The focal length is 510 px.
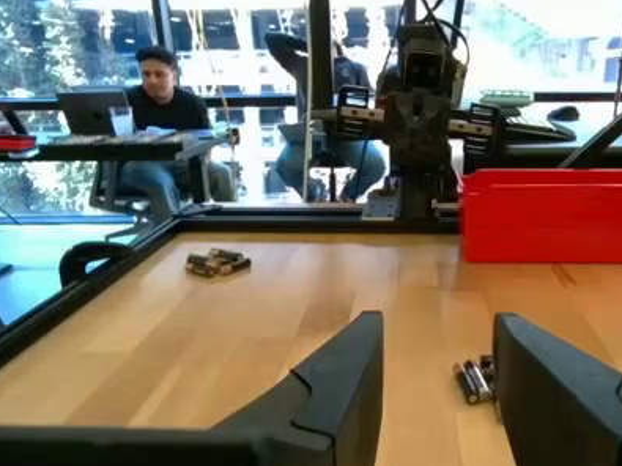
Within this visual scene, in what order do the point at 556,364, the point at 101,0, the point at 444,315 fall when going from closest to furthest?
the point at 556,364 → the point at 444,315 → the point at 101,0

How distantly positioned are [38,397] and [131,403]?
7.6 cm

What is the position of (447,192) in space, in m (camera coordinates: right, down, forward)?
(0.206, -0.060, 0.746)

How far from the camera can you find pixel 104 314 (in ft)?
1.81

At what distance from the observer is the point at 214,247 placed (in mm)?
722

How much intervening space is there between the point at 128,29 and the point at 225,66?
0.66 m

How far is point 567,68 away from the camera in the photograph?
3061 mm

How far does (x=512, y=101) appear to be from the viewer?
3.363 feet

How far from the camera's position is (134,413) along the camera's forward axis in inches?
15.25

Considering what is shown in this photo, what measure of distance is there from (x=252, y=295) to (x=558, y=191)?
0.37 m

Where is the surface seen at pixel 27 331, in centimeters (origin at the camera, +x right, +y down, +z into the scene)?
(-25.9, 9.2, 50.6)

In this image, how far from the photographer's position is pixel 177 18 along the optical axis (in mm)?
3381

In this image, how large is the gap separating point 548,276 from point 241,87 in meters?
3.12

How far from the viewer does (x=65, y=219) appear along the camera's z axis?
3.77m

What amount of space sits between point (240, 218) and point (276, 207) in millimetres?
73

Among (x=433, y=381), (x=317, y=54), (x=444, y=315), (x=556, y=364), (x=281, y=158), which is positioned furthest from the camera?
(x=281, y=158)

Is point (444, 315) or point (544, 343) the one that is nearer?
point (544, 343)

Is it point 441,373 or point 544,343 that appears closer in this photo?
point 544,343

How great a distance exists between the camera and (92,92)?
7.597ft

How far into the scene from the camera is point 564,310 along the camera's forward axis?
1.581 feet

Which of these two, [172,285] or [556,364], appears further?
[172,285]

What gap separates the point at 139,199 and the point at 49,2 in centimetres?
149.2

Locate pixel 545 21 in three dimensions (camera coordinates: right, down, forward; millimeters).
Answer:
(1451, -1312, 3011)
